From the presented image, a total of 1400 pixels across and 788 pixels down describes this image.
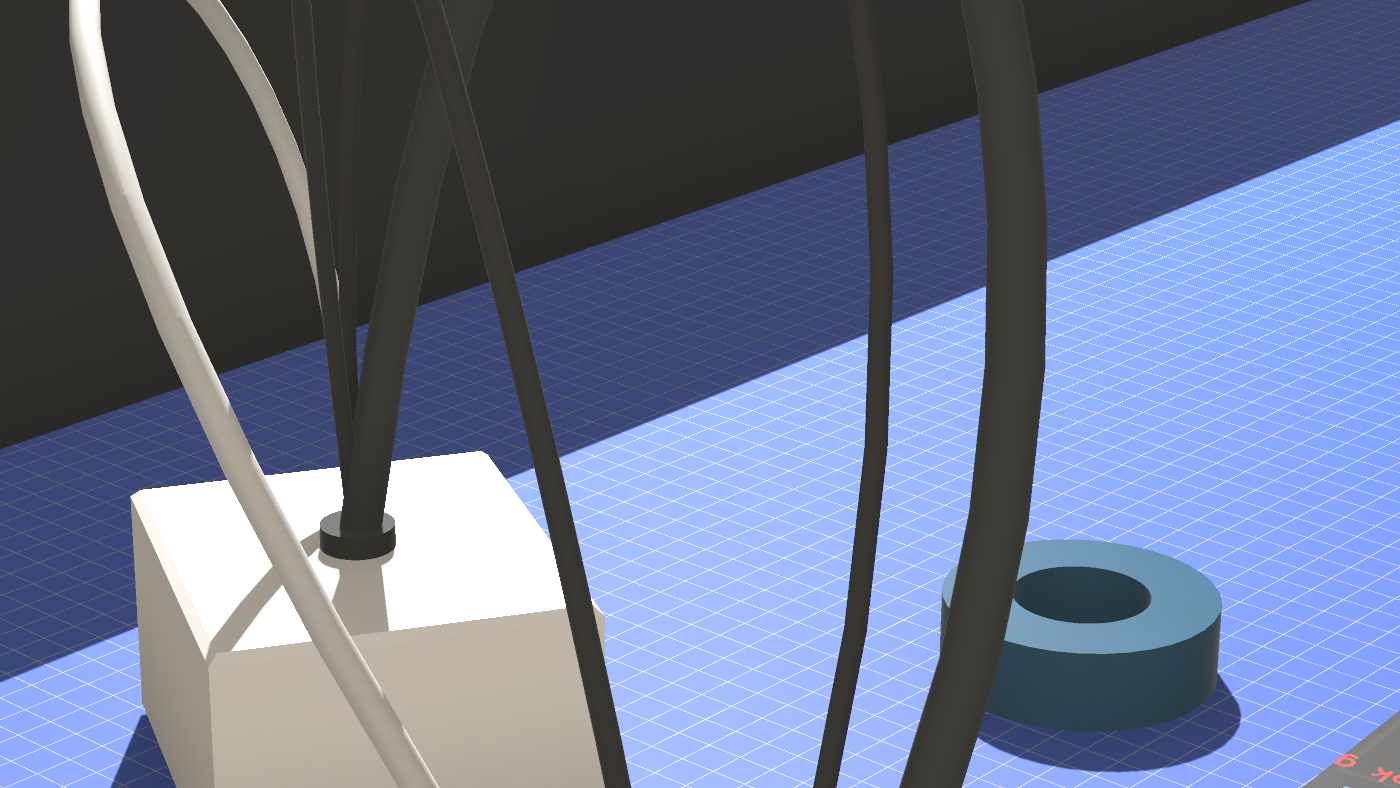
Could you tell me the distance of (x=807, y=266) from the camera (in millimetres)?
1064

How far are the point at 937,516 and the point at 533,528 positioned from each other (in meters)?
0.175

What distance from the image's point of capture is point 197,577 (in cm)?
70.7

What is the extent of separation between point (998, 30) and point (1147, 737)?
301 mm

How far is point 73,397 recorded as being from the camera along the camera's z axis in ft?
3.165

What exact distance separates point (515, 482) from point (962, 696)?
41.2cm

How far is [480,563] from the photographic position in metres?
0.714

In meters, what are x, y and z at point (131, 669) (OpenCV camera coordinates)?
(-0.131, 0.063, 0.791)

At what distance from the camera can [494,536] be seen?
0.728m

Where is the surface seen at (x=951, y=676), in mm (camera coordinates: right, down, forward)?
(36, 41, 496)

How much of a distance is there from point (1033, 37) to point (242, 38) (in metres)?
0.610

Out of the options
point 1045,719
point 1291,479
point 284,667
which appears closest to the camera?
point 284,667

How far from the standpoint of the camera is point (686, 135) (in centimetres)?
114.0

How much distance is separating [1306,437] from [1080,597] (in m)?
0.152

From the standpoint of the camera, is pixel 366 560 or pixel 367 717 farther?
pixel 366 560

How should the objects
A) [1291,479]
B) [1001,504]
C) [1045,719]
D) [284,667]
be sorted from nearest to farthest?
[1001,504] < [284,667] < [1045,719] < [1291,479]

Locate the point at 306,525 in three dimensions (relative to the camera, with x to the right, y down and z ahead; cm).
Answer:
(-8.4, 2.8, 73.2)

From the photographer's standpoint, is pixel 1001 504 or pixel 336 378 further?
pixel 336 378

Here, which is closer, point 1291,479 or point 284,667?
point 284,667

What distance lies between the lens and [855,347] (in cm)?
99.6

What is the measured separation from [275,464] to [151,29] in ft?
0.440

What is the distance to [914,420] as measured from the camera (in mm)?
942

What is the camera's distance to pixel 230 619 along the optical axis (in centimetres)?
68.7
